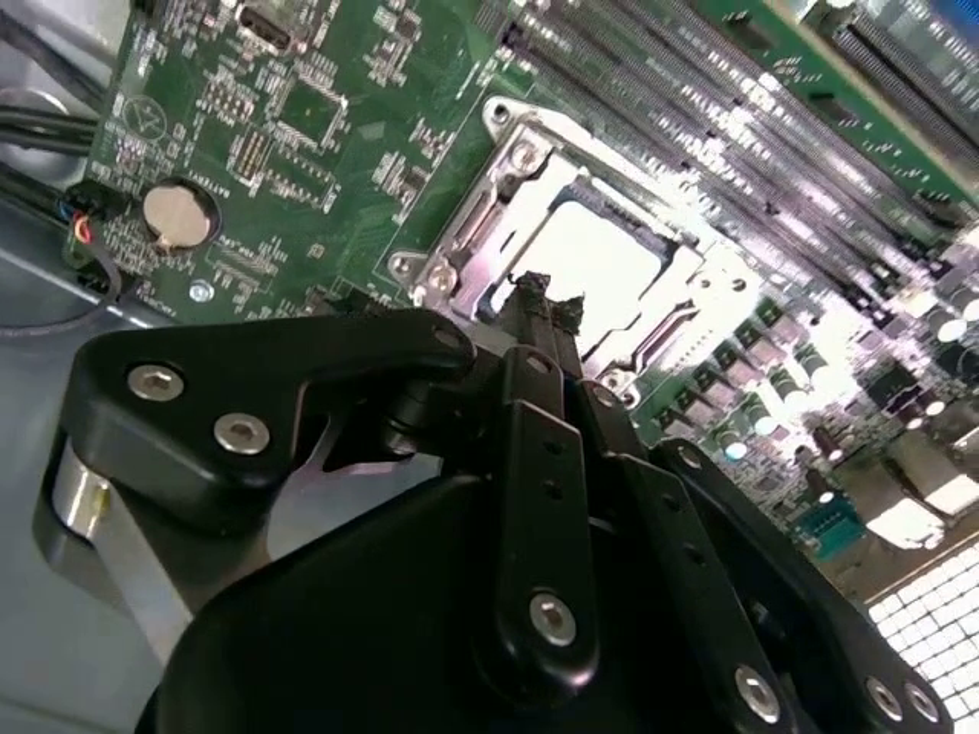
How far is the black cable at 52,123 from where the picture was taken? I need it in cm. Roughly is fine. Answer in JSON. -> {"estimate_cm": 19}
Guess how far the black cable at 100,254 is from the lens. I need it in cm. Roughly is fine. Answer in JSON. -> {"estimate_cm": 18}
